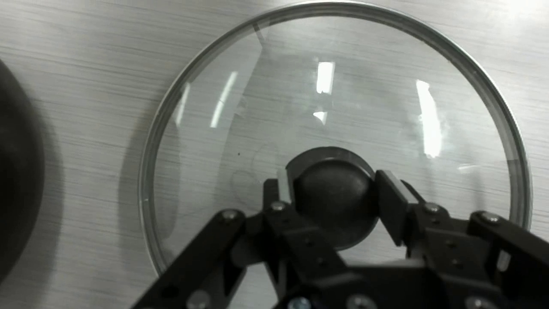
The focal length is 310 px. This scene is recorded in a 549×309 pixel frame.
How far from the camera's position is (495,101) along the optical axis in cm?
19.6

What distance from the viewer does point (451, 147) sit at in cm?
25.1

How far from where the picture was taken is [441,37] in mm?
194

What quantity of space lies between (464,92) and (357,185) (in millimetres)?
157

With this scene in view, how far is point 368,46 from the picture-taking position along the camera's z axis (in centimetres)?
25.1

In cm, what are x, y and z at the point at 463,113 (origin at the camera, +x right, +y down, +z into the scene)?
(14.9, -3.3, 25.1)

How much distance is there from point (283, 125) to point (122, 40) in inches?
5.83

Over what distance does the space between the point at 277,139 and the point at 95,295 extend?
0.192 metres

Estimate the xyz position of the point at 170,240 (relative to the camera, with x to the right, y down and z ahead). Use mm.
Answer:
(-83, 66, 247)

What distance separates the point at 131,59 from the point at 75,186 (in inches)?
4.44

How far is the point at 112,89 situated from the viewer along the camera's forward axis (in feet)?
0.838

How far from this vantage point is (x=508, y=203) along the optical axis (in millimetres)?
252

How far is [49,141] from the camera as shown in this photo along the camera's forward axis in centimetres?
25.5

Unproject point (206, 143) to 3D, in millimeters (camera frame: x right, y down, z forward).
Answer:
(-55, -9, 249)

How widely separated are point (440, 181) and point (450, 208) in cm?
2.3

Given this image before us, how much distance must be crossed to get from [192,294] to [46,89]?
25.5cm

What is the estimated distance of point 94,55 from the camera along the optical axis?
0.256 meters

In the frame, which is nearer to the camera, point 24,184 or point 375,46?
point 24,184

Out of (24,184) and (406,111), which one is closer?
(24,184)

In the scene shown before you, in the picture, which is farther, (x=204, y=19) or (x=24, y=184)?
(x=204, y=19)

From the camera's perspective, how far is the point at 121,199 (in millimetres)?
254
